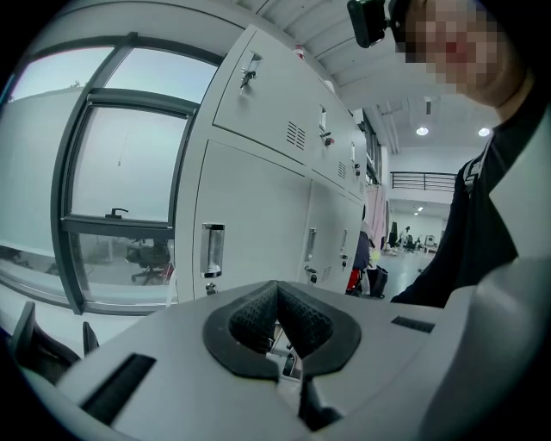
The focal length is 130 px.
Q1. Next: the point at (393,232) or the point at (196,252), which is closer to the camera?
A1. The point at (196,252).

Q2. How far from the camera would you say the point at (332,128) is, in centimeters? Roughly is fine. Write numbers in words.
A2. Forty-three centimetres.

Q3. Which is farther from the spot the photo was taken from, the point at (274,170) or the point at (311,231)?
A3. The point at (311,231).

